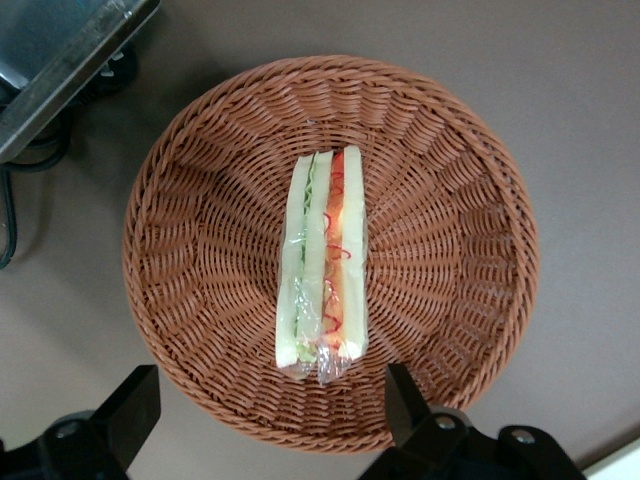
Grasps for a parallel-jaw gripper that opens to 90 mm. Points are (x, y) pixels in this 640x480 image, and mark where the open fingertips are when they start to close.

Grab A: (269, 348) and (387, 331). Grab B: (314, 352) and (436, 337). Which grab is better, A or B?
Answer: A

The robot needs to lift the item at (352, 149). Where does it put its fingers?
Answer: [[253, 303], [394, 285]]

